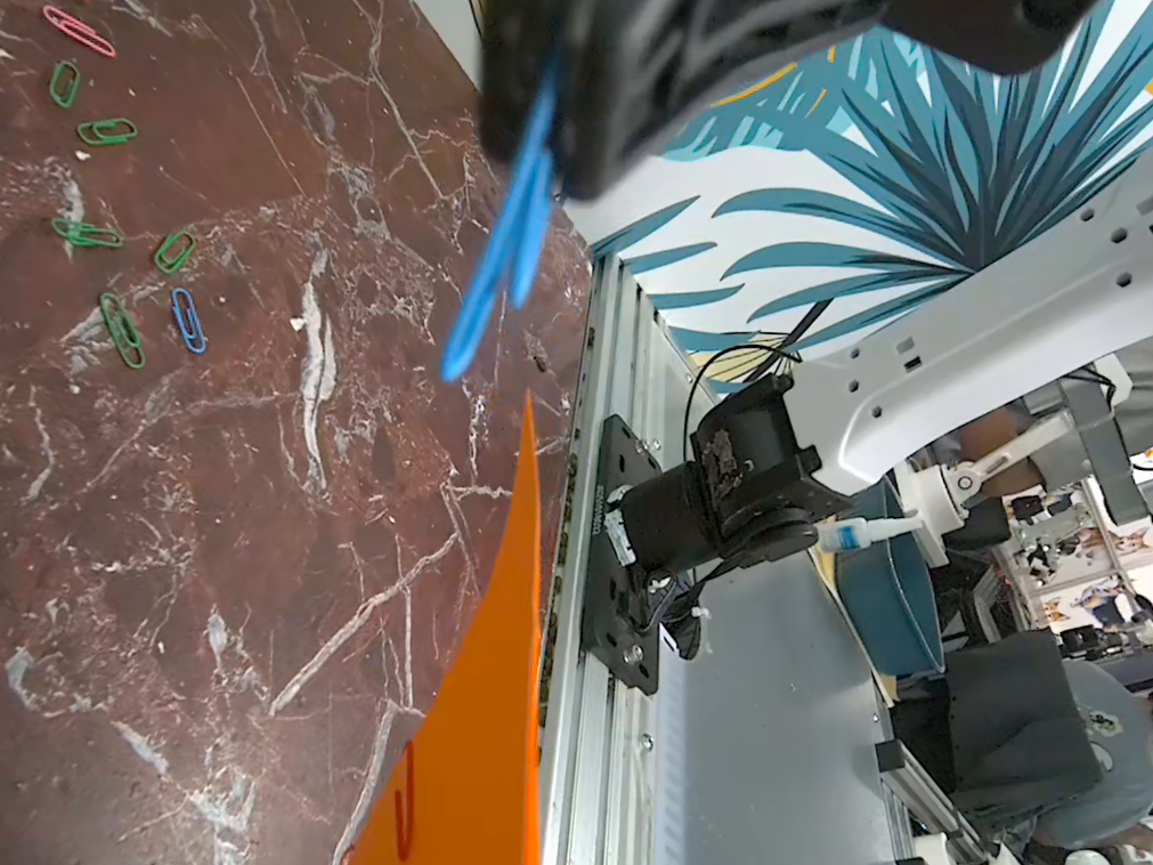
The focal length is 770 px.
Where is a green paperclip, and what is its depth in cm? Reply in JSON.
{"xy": [112, 307], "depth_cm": 28.3}
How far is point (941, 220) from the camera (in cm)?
67.0
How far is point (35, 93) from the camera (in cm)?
28.8
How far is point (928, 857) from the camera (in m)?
0.811
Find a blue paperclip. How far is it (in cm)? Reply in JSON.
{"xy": [180, 298], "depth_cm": 31.0}
